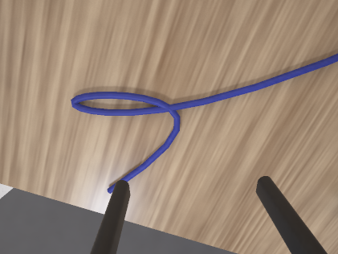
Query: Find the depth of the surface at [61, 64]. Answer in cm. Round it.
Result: 18 centimetres
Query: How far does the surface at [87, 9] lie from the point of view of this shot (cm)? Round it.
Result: 17 centimetres
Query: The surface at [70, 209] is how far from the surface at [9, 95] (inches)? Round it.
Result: 23 inches
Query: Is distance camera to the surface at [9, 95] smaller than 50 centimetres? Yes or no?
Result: yes
